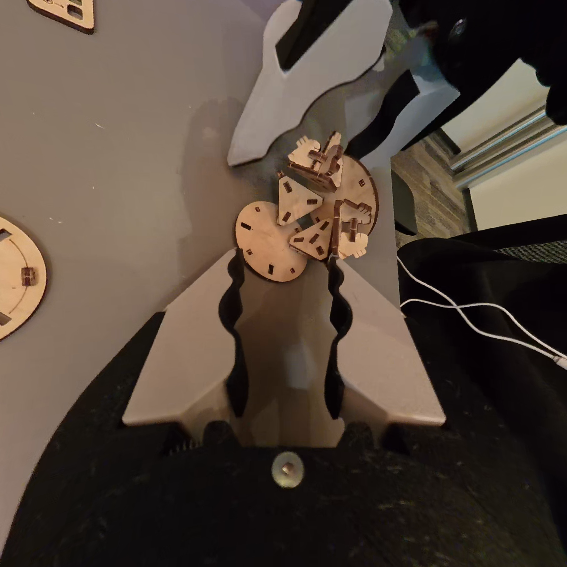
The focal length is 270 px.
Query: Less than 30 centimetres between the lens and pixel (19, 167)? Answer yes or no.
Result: Yes
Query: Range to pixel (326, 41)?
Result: Roughly 0.100 metres
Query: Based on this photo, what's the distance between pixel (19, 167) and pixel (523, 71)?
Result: Roughly 3.283 metres
